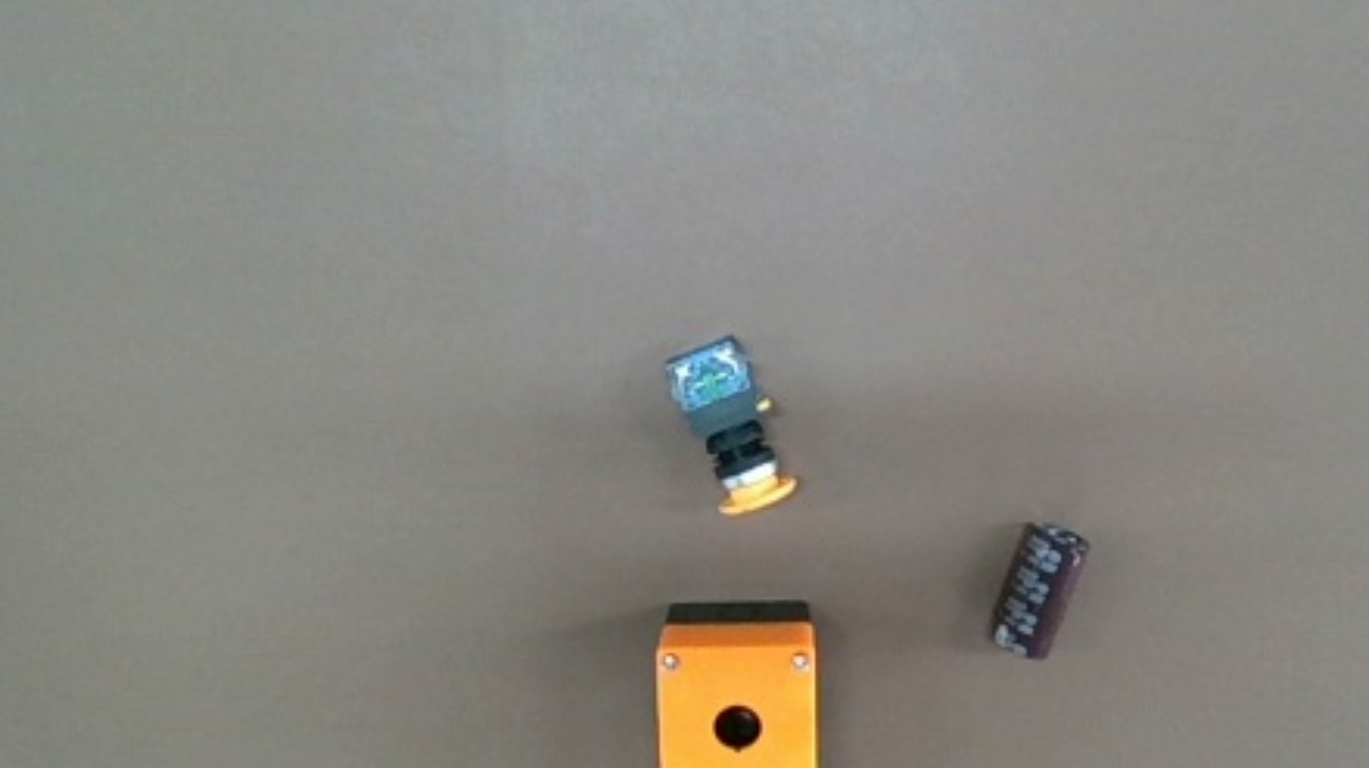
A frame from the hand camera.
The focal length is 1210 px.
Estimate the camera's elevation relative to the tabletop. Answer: 57.2 cm.
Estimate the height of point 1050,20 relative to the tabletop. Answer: 0.0 cm.
